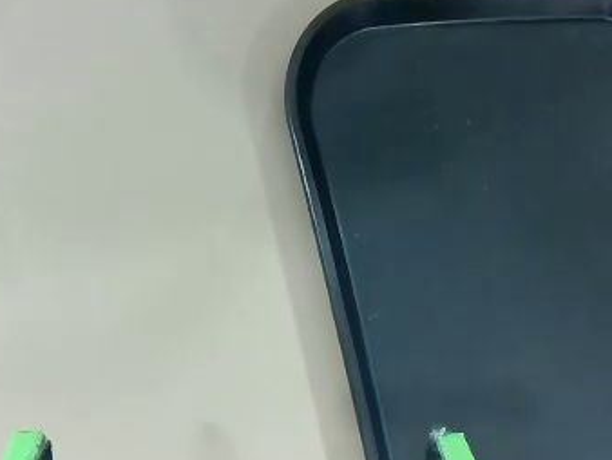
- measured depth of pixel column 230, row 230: 27cm
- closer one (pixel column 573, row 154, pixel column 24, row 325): pixel column 24, row 325
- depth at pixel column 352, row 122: 29cm
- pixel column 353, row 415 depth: 27cm
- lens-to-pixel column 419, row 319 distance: 28cm
